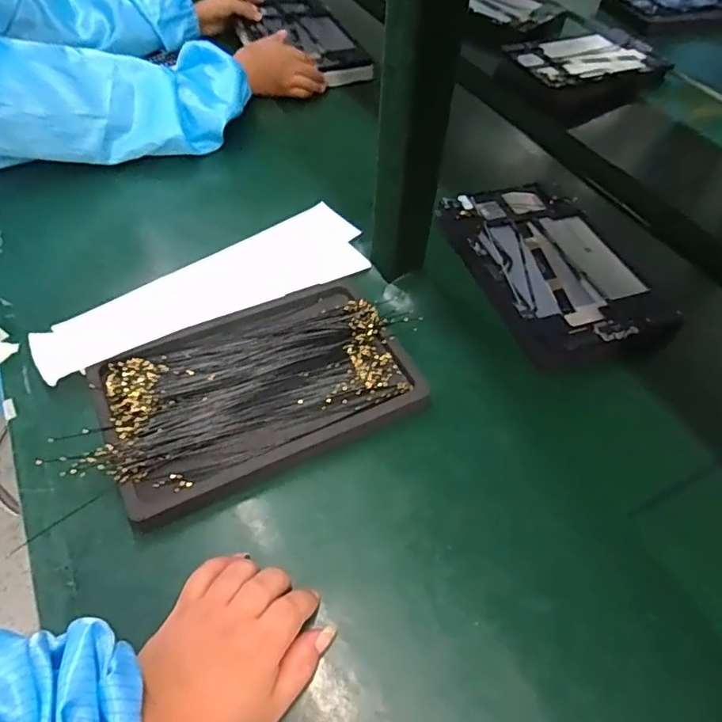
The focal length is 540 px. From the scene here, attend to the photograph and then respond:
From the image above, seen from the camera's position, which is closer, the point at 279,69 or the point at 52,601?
the point at 52,601

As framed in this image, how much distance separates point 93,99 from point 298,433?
464mm

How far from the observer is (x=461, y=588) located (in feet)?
1.229

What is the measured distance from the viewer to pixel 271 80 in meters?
0.749

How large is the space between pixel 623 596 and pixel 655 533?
0.059 metres

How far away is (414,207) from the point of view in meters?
0.490

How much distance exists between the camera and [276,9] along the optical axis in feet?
2.950

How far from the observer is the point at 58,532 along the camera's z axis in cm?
37.7

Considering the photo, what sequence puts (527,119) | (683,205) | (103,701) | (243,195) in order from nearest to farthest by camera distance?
(103,701) < (243,195) < (527,119) < (683,205)

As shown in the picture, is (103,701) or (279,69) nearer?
(103,701)

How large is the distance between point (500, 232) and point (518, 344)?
153mm

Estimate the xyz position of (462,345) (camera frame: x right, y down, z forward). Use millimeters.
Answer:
(95, -14, 508)

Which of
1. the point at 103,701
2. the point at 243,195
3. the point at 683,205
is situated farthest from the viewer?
the point at 683,205

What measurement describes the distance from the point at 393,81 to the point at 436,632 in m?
0.390

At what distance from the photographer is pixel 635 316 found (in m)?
0.518

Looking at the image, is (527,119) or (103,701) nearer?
(103,701)

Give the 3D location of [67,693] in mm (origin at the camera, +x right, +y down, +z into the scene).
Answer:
(-132, 149, 244)

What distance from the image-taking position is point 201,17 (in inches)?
32.40

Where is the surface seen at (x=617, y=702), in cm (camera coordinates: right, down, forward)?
(15.8, 21.1, 33.6)

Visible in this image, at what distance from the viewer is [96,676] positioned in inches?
10.23

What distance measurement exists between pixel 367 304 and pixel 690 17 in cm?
99.2

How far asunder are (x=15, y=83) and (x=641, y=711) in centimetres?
76.0

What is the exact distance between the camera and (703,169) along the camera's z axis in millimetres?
1330
